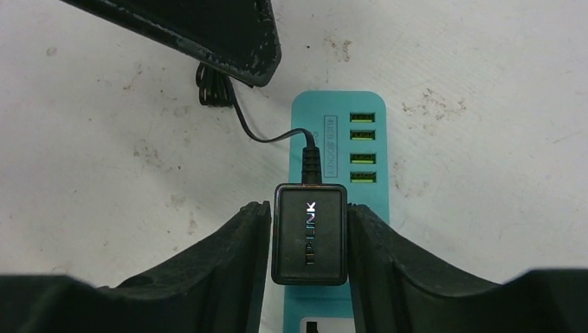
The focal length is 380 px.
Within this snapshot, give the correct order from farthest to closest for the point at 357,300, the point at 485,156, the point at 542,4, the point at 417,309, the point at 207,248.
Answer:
the point at 542,4 → the point at 485,156 → the point at 357,300 → the point at 207,248 → the point at 417,309

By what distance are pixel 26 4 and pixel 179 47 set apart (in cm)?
24.2

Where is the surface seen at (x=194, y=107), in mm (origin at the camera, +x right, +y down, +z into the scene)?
(-60, -36, 232)

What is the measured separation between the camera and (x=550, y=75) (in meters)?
0.221

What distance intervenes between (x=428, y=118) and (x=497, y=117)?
0.136ft

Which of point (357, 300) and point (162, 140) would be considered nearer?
point (357, 300)

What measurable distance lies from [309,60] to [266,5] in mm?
136

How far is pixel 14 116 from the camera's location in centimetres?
23.9

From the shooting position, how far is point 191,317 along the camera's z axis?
57 mm

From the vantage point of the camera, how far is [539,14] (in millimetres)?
233

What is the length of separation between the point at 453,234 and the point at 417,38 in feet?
0.405

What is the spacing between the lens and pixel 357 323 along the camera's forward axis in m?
0.114

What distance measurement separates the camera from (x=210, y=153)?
0.224 m

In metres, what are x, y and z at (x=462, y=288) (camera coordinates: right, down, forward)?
(0.030, 0.021, 0.065)

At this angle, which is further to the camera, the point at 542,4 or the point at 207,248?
the point at 542,4

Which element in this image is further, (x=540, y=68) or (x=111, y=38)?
(x=111, y=38)

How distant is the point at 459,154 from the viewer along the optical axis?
0.697 ft

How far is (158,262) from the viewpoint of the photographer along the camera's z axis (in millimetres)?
209

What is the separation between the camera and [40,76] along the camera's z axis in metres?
0.246

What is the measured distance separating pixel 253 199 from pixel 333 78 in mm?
88

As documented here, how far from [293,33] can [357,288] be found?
177mm

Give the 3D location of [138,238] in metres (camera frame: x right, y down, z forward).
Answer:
(-0.086, 0.040, 0.213)

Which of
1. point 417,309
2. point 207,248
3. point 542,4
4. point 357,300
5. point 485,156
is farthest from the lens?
point 542,4
